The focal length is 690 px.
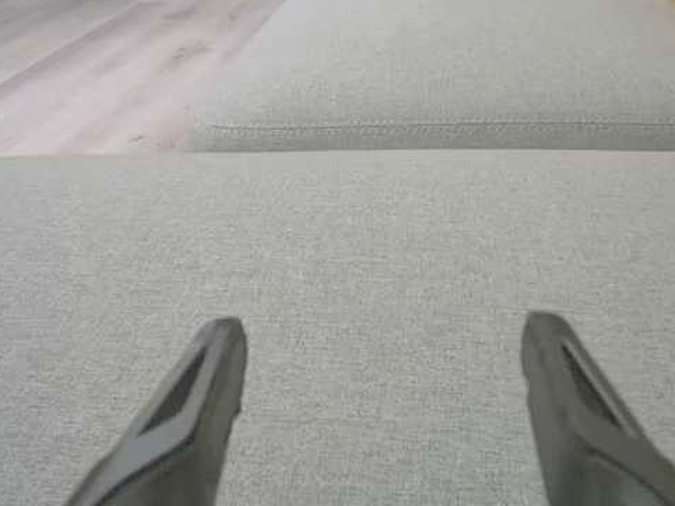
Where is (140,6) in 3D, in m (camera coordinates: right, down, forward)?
(-0.766, -0.961, 2.757)

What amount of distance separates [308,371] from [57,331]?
0.368 ft

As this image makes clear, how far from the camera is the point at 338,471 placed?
22.2 centimetres

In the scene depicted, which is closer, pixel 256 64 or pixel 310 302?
pixel 310 302

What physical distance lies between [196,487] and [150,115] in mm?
1697

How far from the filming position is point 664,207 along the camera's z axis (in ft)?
1.173

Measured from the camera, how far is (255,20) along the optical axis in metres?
2.425

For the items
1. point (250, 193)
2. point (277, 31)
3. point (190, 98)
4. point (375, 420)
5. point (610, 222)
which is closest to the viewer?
point (375, 420)

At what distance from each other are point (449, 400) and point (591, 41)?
547 millimetres

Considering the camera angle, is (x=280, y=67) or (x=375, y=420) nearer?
(x=375, y=420)

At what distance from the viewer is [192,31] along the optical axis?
7.695ft

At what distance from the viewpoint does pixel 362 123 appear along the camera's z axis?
2.015 feet

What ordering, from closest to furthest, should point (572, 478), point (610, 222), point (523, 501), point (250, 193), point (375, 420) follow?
1. point (572, 478)
2. point (523, 501)
3. point (375, 420)
4. point (610, 222)
5. point (250, 193)

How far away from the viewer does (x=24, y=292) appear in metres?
0.324

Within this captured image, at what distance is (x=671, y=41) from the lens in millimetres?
685

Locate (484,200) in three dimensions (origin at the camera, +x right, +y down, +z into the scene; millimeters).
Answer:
(80, -29, 373)

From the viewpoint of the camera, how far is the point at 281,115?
0.633 m

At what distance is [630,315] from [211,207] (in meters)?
0.226

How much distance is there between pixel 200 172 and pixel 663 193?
0.911 feet

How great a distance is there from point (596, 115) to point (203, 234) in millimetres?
384

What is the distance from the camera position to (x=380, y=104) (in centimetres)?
62.2

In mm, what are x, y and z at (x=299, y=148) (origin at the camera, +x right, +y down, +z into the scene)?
(-34, -94, 631)

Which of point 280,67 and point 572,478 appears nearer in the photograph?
point 572,478
